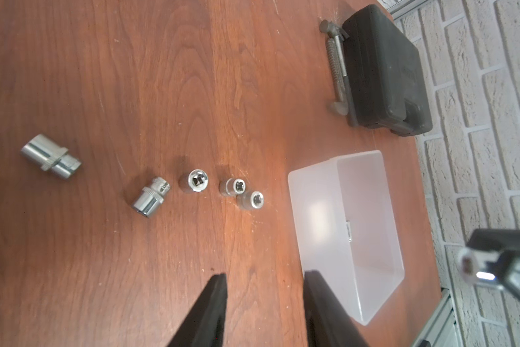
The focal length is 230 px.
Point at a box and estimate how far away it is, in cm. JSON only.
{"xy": [319, 222], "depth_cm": 22.9}
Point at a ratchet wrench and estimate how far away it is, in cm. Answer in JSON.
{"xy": [337, 62], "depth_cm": 38.0}
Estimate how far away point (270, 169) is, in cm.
25.5
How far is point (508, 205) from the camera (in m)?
0.508
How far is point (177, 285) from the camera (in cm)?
17.4
